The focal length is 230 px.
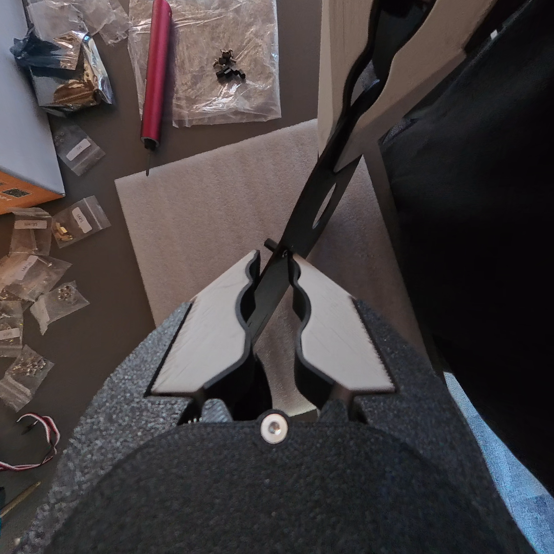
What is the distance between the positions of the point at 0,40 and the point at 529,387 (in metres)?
0.542

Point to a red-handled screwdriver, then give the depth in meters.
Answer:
(155,75), 0.261 meters

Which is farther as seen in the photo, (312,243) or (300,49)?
(300,49)

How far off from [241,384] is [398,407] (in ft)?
0.143

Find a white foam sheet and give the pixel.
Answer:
(191, 215)

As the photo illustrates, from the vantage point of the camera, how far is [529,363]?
0.142m

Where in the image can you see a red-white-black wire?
[49, 426]

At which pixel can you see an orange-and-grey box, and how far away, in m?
(25, 142), 0.238 m

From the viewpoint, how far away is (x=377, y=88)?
0.113 metres

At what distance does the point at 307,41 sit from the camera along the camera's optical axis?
276mm

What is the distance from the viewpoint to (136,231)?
0.884ft

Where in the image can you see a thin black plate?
(272, 287)

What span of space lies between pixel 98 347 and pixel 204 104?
30.4cm

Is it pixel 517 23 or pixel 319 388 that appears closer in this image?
pixel 319 388

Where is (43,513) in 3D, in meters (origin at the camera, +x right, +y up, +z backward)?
(-0.043, -0.044, -0.044)

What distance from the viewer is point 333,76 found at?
0.105m

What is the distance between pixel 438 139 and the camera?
0.200m

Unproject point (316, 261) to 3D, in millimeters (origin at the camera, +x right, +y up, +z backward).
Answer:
(45, 18, -265)

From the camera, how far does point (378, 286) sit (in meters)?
0.263

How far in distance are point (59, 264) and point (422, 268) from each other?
392mm

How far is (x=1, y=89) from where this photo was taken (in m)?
0.227

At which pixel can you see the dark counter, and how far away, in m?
(97, 287), 0.268 m
